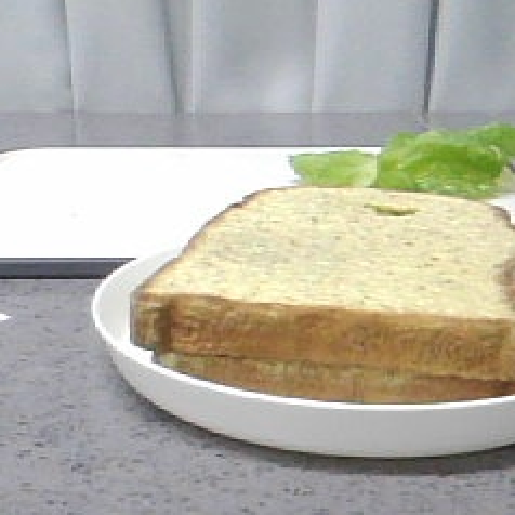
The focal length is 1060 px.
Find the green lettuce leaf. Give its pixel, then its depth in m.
(464, 156), 0.542 m
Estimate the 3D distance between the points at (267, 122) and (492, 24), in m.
0.190
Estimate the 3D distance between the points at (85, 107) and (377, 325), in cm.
61.4
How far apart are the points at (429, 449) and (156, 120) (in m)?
0.625
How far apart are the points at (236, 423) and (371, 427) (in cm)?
3.8
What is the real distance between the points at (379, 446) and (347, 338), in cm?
3.4
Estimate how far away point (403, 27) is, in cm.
81.8
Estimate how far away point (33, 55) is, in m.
0.825
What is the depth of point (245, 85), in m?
0.846
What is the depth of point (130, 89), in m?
0.836
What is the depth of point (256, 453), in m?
0.300
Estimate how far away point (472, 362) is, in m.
0.291
